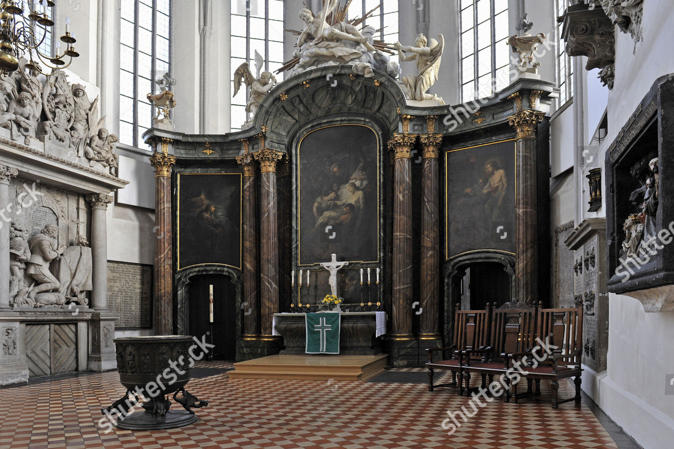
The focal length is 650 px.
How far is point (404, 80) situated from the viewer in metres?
15.6

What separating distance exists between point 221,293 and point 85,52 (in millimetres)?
6729

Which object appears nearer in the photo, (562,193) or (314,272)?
(562,193)

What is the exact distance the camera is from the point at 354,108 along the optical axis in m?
16.2

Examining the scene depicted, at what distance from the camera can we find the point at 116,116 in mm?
16347

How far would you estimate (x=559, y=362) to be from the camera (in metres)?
8.64

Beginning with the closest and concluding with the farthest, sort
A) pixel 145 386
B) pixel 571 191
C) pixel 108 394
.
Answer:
pixel 145 386
pixel 108 394
pixel 571 191

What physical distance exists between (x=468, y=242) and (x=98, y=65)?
9.83 meters

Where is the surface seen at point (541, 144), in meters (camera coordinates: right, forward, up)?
(4.40, 13.99, 1.72)

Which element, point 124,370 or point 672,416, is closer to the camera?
point 672,416

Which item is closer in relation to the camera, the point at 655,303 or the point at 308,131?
the point at 655,303

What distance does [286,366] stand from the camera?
1214 cm

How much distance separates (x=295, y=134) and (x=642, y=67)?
1175 cm

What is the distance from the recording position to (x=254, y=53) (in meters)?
20.2

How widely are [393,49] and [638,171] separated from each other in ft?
41.0

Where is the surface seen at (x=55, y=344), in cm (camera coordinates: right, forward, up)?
(-554, 1264, -235)

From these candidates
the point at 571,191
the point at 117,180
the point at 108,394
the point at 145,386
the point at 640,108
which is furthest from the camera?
the point at 117,180

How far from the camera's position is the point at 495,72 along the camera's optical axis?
1741cm

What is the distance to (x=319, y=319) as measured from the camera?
14155 millimetres

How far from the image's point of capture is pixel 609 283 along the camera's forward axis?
540cm

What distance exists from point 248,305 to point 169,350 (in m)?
8.74

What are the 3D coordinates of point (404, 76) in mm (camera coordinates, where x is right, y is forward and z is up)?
(1631, 15593, 3540)

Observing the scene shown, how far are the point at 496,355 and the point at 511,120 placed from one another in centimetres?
573
